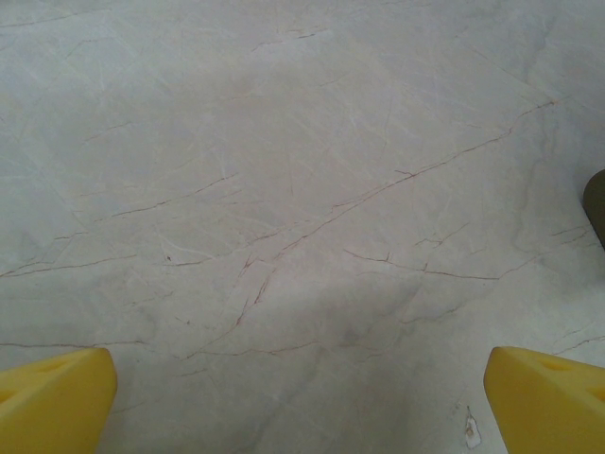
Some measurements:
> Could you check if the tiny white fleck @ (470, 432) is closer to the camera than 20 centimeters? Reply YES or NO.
YES.
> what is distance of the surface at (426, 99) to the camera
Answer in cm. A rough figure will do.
About 17 centimeters.
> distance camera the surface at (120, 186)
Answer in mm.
I'd say 125 millimeters.
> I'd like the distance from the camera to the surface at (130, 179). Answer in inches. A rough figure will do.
Roughly 5 inches from the viewpoint.
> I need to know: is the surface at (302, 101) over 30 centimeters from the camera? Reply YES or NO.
NO.
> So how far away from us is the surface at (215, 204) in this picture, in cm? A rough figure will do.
About 13 centimeters.
